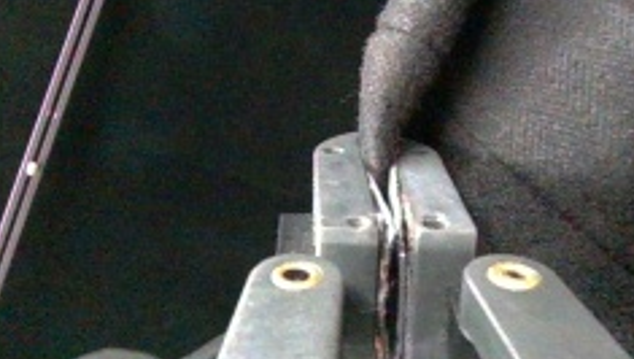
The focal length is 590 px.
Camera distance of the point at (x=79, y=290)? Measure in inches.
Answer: Around 46.7 inches.
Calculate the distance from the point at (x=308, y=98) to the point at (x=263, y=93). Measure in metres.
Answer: I get 0.099 metres.
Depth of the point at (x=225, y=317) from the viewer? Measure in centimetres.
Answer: The camera is 130.1 centimetres from the point at (x=225, y=317).
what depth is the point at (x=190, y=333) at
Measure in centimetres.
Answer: Somewhere near 128.7 centimetres.
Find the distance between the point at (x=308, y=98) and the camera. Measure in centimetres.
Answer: Its depth is about 122.6 centimetres.
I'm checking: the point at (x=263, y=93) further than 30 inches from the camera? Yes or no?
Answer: Yes.
